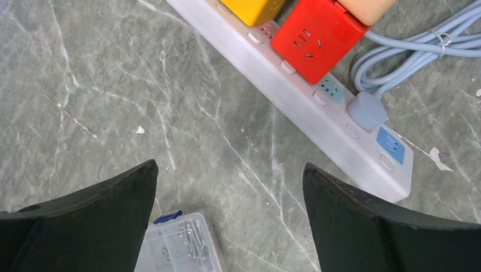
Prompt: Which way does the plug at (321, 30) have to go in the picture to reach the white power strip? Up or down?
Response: down

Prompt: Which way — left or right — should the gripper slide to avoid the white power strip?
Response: left

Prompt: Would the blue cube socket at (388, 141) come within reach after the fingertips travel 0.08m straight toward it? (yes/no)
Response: no

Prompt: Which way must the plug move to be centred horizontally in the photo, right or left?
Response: left

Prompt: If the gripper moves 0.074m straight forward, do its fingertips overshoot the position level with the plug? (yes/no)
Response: no

